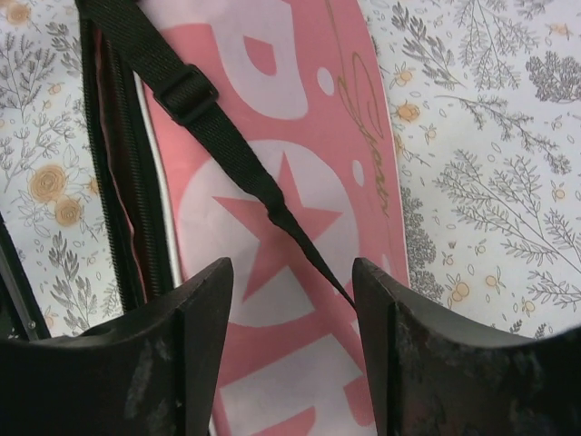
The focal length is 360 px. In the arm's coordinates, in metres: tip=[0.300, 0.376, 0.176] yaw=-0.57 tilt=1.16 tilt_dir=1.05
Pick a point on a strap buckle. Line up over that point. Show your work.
Strap buckle: at (204, 97)
Going straight down, the gripper lands at: (297, 278)
Offset right in the picture ≈ -0.036 m
Offset up in the picture ≈ 0.074 m
Picture right, in the arm's axes = (cos(yaw), sin(yaw)) = (cos(-0.57), sin(-0.57)) = (0.842, -0.540)
Picture up, in the arm's axes = (-sin(yaw), cos(yaw)) = (0.540, 0.842)
Move = offset right × picture right + offset up × picture up = -0.036 × (0.842, -0.540) + 0.074 × (0.540, 0.842) = (0.010, 0.082) m
New position = tip + move = (0.300, 0.376) + (0.010, 0.082) = (0.310, 0.458) m
Distance to move = √(0.010² + 0.082²) = 0.083 m
Lined up already (within 0.02 m)? 0.083 ≥ 0.02, so no
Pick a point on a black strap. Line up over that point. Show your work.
Black strap: at (182, 90)
Going straight down, the gripper lands at: (297, 278)
Offset right in the picture ≈ -0.044 m
Offset up in the picture ≈ 0.074 m
Picture right, in the arm's axes = (cos(yaw), sin(yaw)) = (cos(-0.57), sin(-0.57)) = (0.842, -0.540)
Picture up, in the arm's axes = (-sin(yaw), cos(yaw)) = (0.540, 0.842)
Move = offset right × picture right + offset up × picture up = -0.044 × (0.842, -0.540) + 0.074 × (0.540, 0.842) = (0.003, 0.086) m
New position = tip + move = (0.300, 0.376) + (0.003, 0.086) = (0.303, 0.462) m
Distance to move = √(0.003² + 0.086²) = 0.086 m
Lined up already (within 0.02 m)? 0.086 ≥ 0.02, so no
